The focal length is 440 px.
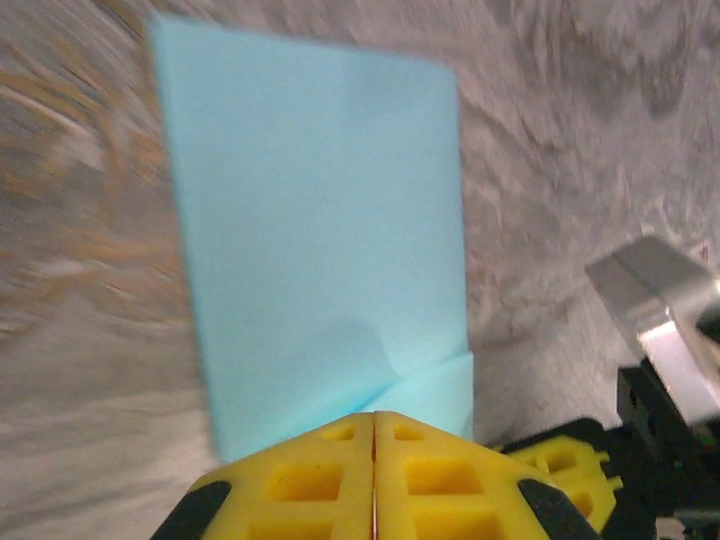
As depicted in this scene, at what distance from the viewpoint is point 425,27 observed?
5.66 inches

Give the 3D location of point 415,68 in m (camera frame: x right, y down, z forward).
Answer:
(0.016, -0.066, 0.142)

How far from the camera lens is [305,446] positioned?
0.074 m

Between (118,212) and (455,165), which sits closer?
(118,212)

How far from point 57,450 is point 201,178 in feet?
0.202

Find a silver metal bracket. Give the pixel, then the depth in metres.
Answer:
(658, 303), 0.108 metres

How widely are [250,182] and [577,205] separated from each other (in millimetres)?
183

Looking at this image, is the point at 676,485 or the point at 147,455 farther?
the point at 676,485

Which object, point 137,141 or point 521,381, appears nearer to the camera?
point 137,141

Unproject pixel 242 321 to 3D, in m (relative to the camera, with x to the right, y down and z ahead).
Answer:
(-0.030, 0.012, 0.107)

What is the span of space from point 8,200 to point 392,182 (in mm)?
95

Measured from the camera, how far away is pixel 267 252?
0.364 feet

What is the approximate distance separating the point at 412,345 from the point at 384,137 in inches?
2.68

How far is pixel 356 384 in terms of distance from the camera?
0.437 feet

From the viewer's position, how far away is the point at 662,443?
0.462 feet

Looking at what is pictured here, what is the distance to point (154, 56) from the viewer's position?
3.57 inches

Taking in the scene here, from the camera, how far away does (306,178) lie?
117 mm

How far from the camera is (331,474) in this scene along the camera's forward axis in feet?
0.231
